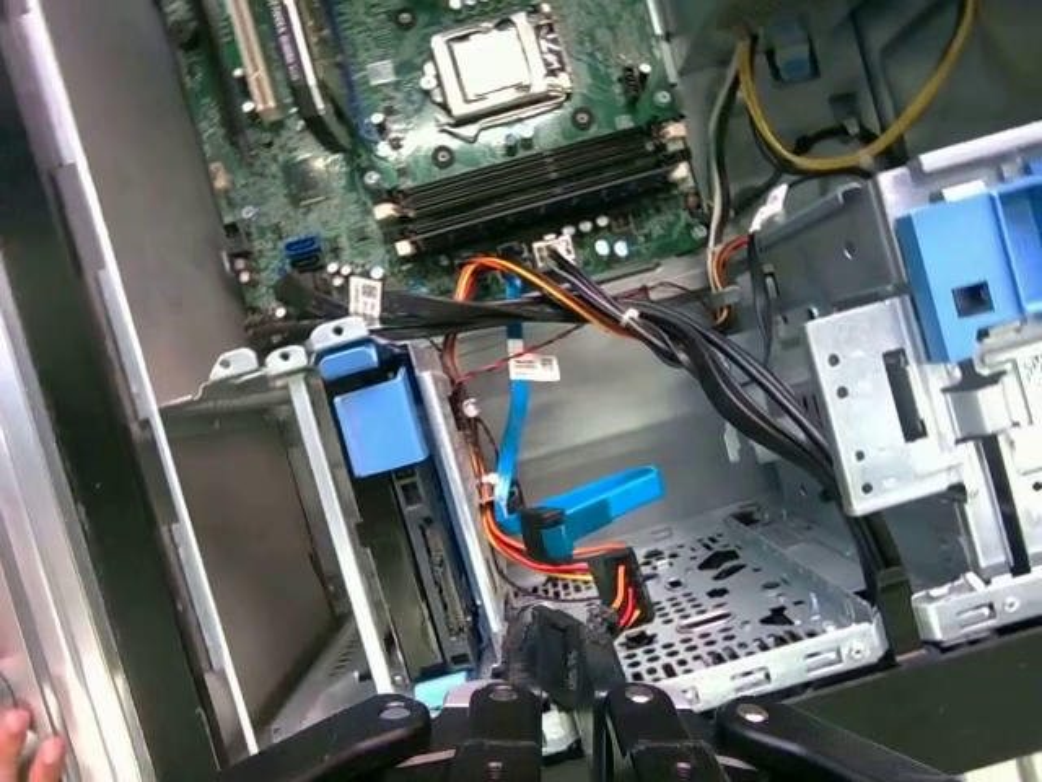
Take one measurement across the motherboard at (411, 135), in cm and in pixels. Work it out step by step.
Physical size ~ 24.6 cm
Edges: (206, 157), (679, 108)
Apparent size = sqrt((679 - 206)**2 + (157 - 108)**2) = 476 px
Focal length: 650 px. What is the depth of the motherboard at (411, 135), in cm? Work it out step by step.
Depth = focal length * physical size / apparent size = 650 * 24.6 / 476 = 33.6 cm
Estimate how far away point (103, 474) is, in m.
0.179
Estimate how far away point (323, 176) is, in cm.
33.3
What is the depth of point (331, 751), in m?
0.093
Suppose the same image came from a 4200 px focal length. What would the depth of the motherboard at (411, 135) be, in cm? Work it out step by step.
Depth = focal length * physical size / apparent size = 4200 * 24.6 / 476 = 217.1 cm
